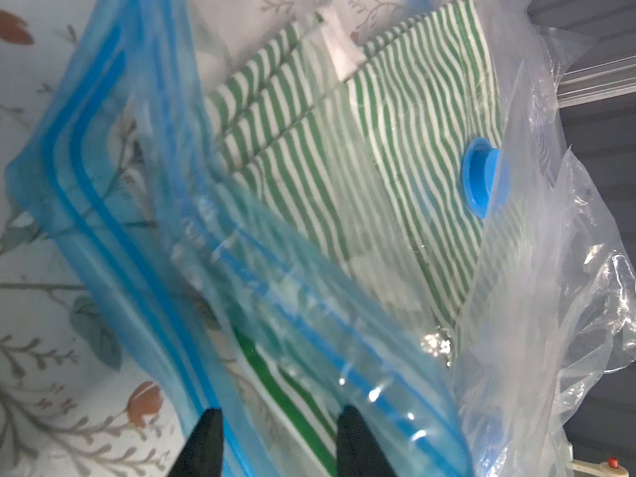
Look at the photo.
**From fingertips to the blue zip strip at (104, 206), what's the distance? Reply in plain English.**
I'd put it at 0.075m.

